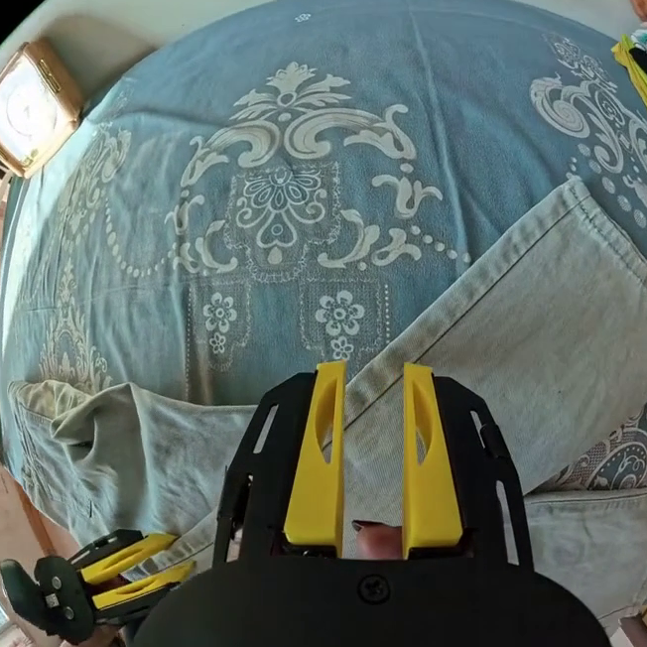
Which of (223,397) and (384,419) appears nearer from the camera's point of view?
(384,419)

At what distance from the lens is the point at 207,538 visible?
0.858ft

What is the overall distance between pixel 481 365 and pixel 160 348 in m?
0.368

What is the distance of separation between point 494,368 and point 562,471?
0.460 feet

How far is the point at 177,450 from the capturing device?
0.868ft

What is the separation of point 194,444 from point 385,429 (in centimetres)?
20.1

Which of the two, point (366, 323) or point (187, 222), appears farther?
point (187, 222)

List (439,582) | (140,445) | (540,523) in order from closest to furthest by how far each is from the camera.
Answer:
(439,582), (540,523), (140,445)

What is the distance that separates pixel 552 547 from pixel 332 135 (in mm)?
532

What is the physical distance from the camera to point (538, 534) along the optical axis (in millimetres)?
177

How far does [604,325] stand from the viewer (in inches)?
7.53

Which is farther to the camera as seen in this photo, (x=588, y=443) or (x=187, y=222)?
(x=187, y=222)

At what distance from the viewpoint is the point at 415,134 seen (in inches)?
10.54

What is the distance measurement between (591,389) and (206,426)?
0.401 meters

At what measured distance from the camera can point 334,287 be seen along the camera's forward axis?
274mm

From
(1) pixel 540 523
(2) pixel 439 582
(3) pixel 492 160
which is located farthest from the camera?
(3) pixel 492 160

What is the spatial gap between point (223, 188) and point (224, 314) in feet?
0.518

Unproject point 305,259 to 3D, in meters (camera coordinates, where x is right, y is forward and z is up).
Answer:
(-0.019, 0.286, 0.065)

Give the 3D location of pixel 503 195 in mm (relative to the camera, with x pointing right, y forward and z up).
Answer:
(176, 237, 140)

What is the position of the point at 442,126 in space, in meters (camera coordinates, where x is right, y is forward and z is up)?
(0.120, 0.260, 0.229)

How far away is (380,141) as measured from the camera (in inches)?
10.93

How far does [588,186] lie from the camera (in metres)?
0.208

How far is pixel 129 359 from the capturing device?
0.347 m
